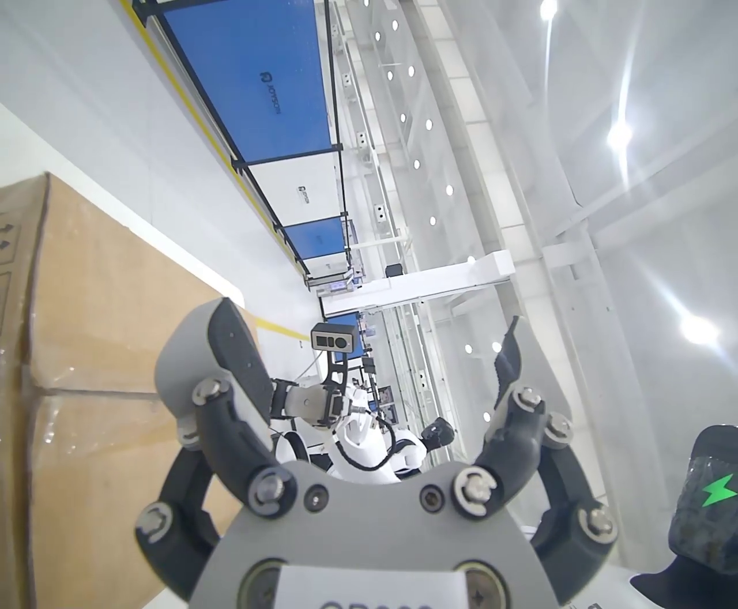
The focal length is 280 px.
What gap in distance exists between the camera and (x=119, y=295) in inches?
14.02

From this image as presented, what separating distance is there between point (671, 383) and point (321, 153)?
517.1 centimetres

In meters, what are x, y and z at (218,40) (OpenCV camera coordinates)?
(-1.075, -1.791, 1.733)

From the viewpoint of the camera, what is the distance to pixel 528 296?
5798mm

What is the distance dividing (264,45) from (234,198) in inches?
51.30

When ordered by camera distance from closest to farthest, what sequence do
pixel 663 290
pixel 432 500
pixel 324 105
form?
pixel 432 500
pixel 324 105
pixel 663 290

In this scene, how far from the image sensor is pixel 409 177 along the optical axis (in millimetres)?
8027

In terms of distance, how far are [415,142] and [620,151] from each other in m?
5.444

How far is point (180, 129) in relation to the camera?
1.837m

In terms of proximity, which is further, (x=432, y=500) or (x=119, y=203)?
(x=119, y=203)

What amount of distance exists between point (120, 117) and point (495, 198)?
252.80 inches

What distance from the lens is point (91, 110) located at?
1.071 m

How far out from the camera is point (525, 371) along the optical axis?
0.292 feet

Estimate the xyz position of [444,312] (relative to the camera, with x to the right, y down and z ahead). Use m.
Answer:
(2.029, 0.234, 8.221)

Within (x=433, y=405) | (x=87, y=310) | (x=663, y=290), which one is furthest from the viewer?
(x=433, y=405)

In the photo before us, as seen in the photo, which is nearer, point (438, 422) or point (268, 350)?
point (438, 422)

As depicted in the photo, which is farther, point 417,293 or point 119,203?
point 417,293

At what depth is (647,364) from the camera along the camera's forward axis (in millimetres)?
3628

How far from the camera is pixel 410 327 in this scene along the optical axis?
8230mm

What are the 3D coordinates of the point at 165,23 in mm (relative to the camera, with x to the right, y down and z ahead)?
(-1339, -1771, 1551)

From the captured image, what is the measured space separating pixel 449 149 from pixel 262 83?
21.307 feet

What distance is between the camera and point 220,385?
0.078 m

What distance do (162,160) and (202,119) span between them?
95.0 cm
